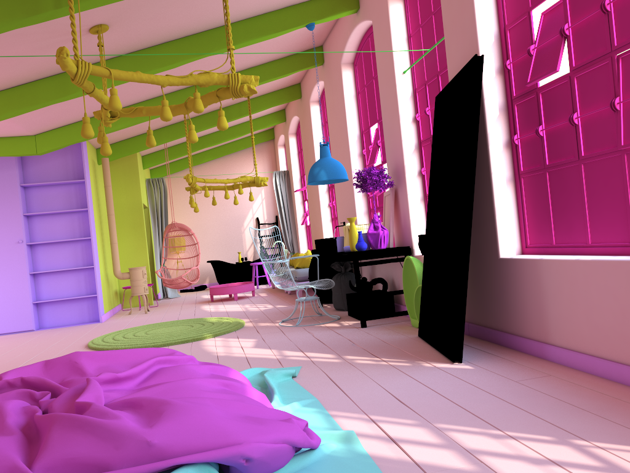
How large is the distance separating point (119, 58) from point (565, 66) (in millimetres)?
7396

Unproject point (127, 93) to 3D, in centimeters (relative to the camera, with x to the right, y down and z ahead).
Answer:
(-264, -210, 769)

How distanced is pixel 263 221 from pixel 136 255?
4.49 metres

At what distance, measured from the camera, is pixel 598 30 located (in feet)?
10.9

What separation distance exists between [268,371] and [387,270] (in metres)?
3.26

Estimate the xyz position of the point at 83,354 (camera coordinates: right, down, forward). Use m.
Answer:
(-1.30, 0.63, 3.07)

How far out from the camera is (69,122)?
803 centimetres

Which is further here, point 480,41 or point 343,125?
point 343,125

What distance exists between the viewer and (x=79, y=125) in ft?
26.6

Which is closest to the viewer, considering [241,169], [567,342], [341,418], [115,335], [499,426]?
[499,426]

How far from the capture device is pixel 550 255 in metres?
3.94

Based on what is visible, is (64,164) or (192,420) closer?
(192,420)

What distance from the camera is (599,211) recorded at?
347 centimetres

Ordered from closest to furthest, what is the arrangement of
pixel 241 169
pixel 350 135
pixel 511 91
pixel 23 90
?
pixel 511 91 < pixel 23 90 < pixel 350 135 < pixel 241 169

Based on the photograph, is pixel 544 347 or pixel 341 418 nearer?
pixel 341 418

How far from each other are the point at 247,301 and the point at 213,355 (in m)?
4.74

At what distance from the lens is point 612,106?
10.6 feet

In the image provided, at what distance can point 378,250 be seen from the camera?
19.4 ft

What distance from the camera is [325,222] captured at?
406 inches

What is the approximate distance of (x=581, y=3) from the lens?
3.44 meters

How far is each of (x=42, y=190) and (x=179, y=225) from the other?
2.63 m

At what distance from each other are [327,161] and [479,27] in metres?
2.77

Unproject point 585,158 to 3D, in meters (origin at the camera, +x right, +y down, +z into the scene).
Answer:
(1.75, -0.55, 3.54)
